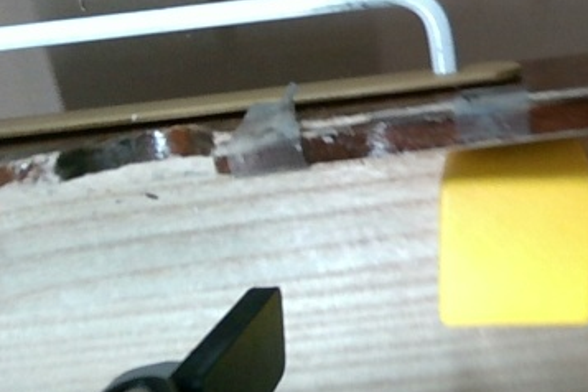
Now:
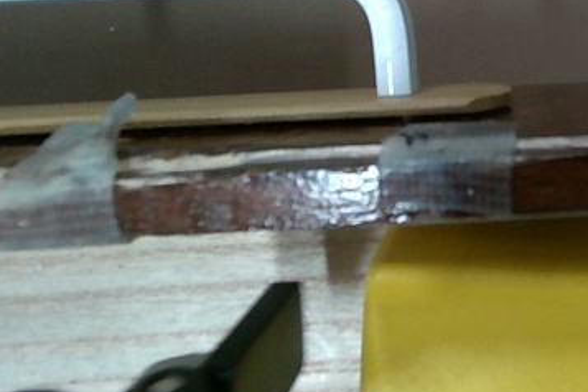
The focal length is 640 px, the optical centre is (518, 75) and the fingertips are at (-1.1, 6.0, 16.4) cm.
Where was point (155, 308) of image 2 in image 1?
[278, 233]
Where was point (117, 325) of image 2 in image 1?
[252, 246]
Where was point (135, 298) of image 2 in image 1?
[264, 227]
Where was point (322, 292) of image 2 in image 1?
[394, 214]
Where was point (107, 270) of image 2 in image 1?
[243, 209]
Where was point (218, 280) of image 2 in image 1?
[321, 211]
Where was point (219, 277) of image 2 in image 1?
[322, 208]
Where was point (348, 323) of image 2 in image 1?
[413, 234]
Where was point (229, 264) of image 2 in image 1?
[328, 198]
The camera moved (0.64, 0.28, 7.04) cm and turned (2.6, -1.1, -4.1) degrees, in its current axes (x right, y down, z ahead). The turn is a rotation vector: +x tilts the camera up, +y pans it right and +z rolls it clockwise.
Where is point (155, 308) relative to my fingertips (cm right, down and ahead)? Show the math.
In image 1: (278, 233)
Lens distortion: small
With the camera's turn undone = (278, 233) rotated by (-2.6, 1.1, 4.1) degrees = (277, 246)
Shift in x = 277 - 155 = 122 px
Pixels from centre = 277 - 518 = -241 px
Depth = (focal length * move right - pixels from centre * move ahead) / shift = (640 * 0.64 - (-241) * 7.04) / 122 = (409.6 - (-1696.64)) / 122 = 2106.24 / 122 = 17.3 cm
Right of the camera = (x - centre x) * depth / focal length = (155 - 518) * 17.3 / 640 = -9.8 cm
Down from the camera = (y - centre y) * depth / focal length = (308 - 75) * 17.3 / 640 = 6.3 cm
Offset = (right, down, depth) - fingertips = (-9.8, 6.3, 17.3) - (-1.1, 6.0, 16.4) = (-8.7, 0.3, 0.9) cm
Between the fingers? no
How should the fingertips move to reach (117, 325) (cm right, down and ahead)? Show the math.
In image 1: (252, 246)
Lens distortion: small
With the camera's turn undone = (252, 246) rotated by (-2.6, 1.1, 4.1) degrees = (250, 257)
Shift in x = 250 - 117 = 133 px
Pixels from centre = 250 - 518 = -268 px
Depth = (focal length * move right - pixels from centre * move ahead) / shift = (640 * 0.64 - (-268) * 7.04) / 133 = (409.6 - (-1886.72)) / 133 = 2296.32 / 133 = 17.3 cm
Right of the camera: about -11.0 cm
Down from the camera: about 6.9 cm
Offset = (right, down, depth) - fingertips = (-11.0, 6.9, 17.3) - (-1.1, 6.0, 16.4) = (-9.9, 0.9, 0.9) cm
Between the fingers? no
